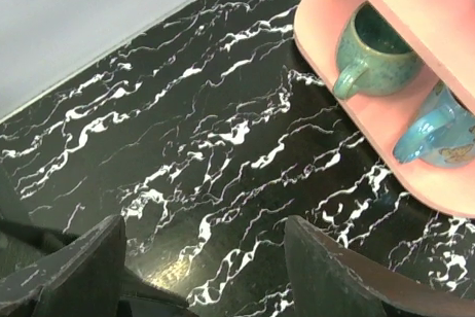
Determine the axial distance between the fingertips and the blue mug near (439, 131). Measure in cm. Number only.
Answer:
21.3
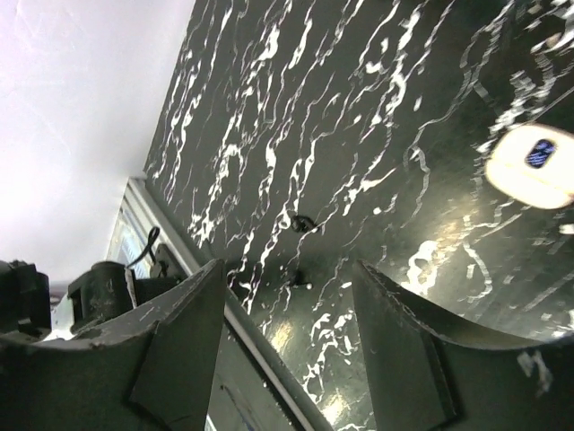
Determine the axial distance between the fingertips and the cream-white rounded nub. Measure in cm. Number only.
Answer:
8.4
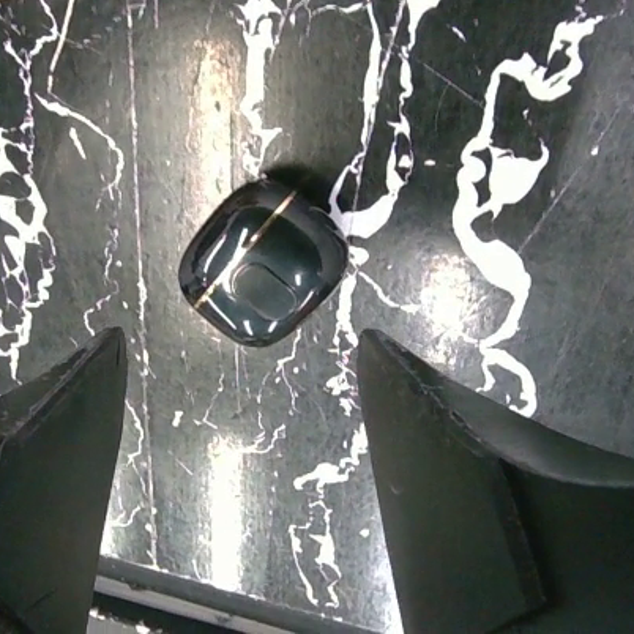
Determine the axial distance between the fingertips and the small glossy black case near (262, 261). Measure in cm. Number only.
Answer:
3.8
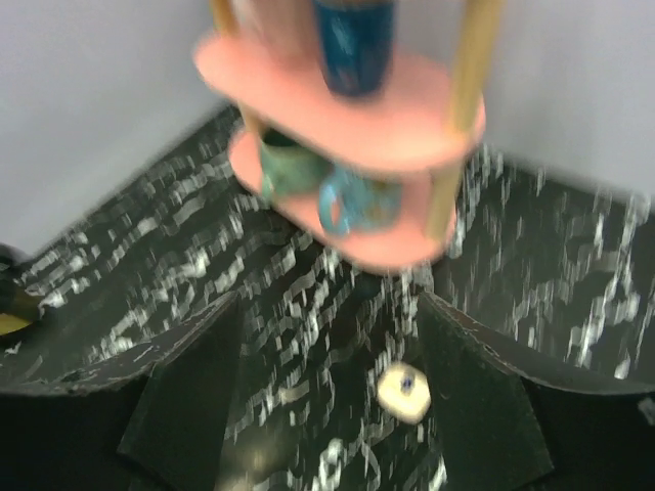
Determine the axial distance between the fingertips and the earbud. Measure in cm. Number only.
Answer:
7.1
